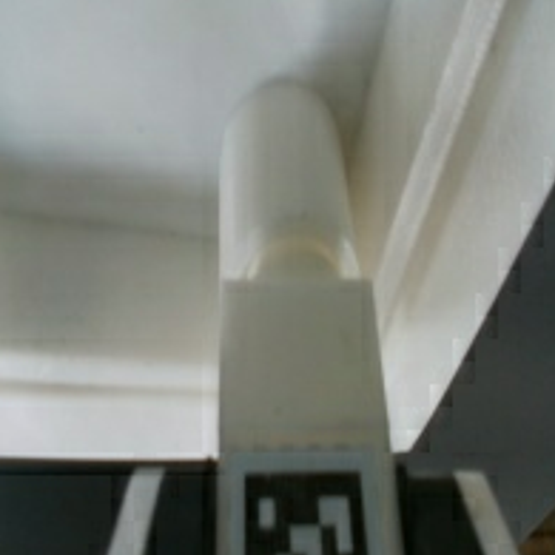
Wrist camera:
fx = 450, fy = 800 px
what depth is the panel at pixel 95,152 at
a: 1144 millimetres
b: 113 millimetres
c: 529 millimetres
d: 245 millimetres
b
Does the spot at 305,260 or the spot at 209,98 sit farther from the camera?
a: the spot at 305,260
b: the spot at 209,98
b
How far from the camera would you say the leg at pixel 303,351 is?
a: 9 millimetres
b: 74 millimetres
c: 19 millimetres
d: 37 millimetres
b
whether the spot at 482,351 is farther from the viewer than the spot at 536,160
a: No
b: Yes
b
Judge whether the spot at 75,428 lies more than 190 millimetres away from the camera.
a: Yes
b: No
b
